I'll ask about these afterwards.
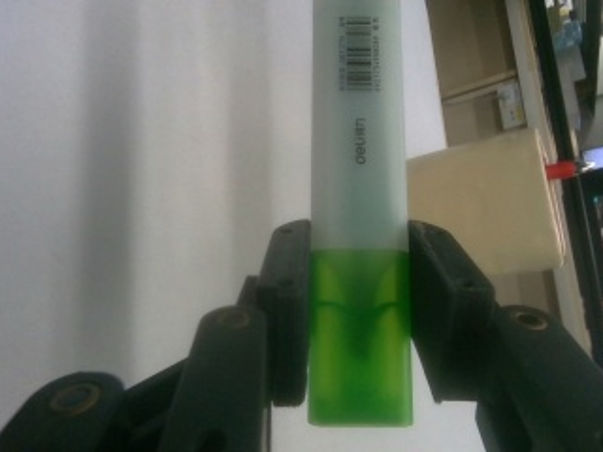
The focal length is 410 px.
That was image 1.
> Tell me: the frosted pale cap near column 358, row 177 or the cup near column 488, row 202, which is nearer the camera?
The frosted pale cap.
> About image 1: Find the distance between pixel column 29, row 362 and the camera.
10.7 cm.
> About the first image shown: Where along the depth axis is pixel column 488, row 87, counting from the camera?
148.9 cm.
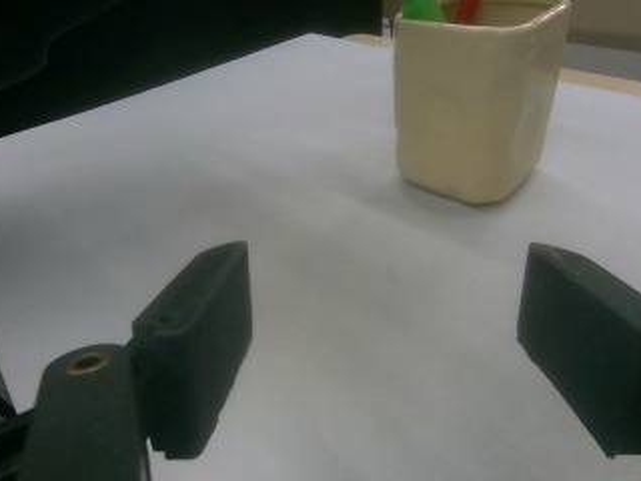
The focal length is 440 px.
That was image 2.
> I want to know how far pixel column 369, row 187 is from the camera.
31.7 cm.
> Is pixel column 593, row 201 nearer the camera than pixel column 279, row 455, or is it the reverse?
Pixel column 279, row 455.
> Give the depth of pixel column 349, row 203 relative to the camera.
30.5 cm.
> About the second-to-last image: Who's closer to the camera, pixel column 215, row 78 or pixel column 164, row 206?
Pixel column 164, row 206.
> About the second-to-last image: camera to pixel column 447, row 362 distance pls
6.8 cm.
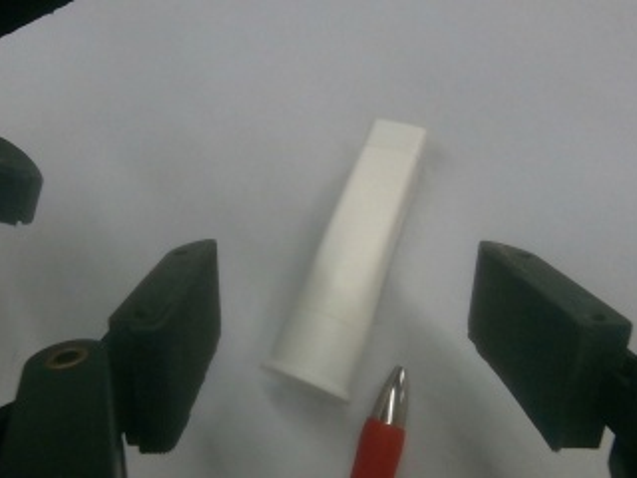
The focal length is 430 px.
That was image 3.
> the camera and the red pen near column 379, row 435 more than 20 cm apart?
No.
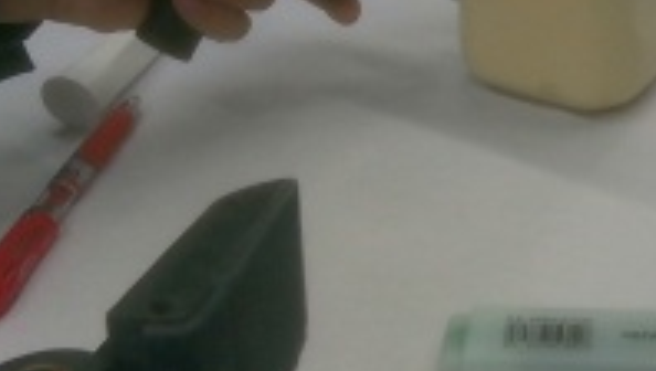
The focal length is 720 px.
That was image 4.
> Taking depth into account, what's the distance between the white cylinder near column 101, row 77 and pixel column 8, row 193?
6.9 cm.
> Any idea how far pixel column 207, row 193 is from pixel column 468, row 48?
12.3 cm.
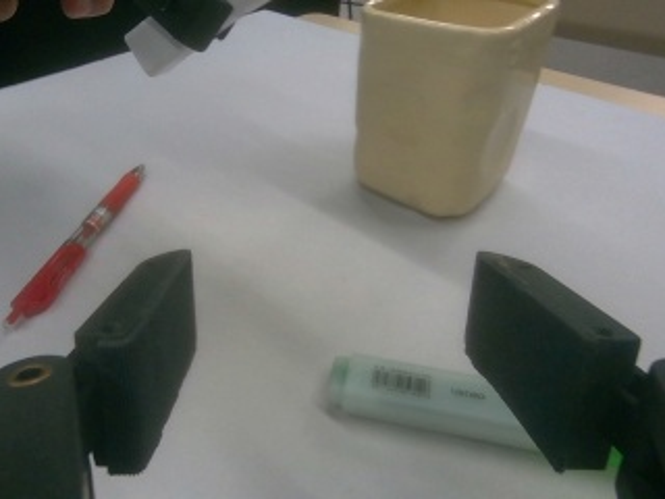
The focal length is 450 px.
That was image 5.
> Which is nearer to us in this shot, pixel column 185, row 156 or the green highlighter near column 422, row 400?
The green highlighter near column 422, row 400.
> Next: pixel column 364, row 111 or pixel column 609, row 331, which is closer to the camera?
Pixel column 609, row 331.
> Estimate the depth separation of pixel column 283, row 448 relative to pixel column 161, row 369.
10.1 cm.
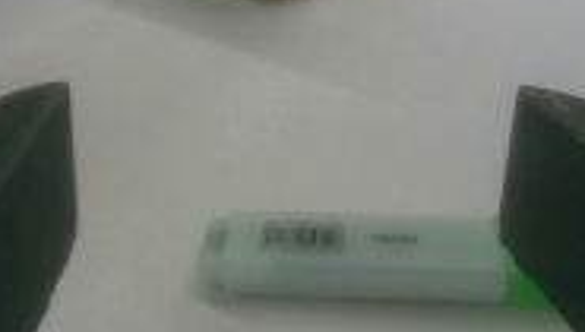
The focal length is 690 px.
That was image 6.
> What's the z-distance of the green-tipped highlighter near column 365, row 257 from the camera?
19.2 cm.
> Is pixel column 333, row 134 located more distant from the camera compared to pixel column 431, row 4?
No.
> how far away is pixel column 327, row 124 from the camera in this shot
25.7 cm.
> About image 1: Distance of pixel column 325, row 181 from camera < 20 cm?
Yes.
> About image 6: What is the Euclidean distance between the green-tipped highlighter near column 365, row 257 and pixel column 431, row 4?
16.2 cm.
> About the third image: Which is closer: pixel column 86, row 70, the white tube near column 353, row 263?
The white tube near column 353, row 263.
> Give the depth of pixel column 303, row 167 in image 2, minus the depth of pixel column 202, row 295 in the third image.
26.7 cm.
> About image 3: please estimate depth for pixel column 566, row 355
7.0 cm.
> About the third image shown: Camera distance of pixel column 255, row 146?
17.3 cm.
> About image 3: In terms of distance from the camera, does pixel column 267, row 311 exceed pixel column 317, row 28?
No.
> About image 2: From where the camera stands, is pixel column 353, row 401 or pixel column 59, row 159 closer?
Pixel column 353, row 401.
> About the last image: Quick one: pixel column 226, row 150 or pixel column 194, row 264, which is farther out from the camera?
Pixel column 226, row 150.
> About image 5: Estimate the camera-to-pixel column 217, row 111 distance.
39.4 cm.
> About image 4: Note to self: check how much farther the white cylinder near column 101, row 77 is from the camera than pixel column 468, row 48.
5.7 cm.
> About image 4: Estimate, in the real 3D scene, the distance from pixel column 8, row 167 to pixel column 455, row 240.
20.8 cm.
